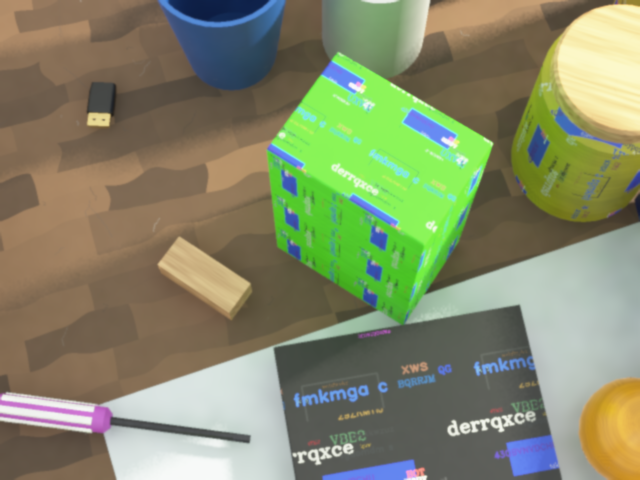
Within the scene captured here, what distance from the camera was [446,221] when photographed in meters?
0.60

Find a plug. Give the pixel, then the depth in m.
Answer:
(101, 104), 0.756 m

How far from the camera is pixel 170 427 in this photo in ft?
2.24

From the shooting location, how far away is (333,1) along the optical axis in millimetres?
700

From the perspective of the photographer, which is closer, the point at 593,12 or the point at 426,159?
the point at 426,159

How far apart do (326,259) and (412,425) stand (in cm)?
11.0

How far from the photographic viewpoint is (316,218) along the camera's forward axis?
0.63m

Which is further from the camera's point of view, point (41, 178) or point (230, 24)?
point (41, 178)

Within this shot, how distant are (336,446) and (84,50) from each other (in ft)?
1.04

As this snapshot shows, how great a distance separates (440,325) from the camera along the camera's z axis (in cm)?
69.1

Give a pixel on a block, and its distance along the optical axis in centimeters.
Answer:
[205, 278], 70.7 centimeters

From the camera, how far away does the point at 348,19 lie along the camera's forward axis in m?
0.70

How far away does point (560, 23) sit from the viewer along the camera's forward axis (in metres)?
0.78

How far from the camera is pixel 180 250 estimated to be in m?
0.71

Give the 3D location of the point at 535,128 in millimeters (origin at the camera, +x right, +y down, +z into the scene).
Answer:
(125, -65, 671)

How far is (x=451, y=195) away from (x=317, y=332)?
17.3 centimetres

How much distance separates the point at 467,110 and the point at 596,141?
0.15 m

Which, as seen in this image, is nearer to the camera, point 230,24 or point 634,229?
point 230,24

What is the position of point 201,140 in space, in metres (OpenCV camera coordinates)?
(-0.077, -0.065, 0.756)
